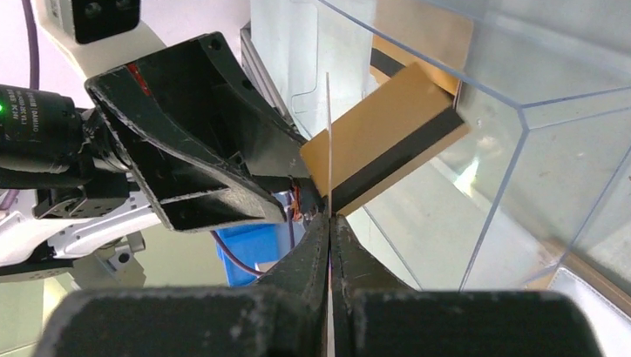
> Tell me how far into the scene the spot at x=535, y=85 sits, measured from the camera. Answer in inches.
About 6.2 in
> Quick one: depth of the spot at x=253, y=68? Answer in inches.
About 26.1 in
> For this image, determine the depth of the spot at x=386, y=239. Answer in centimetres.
About 32.7 cm
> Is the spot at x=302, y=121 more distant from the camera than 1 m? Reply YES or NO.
NO
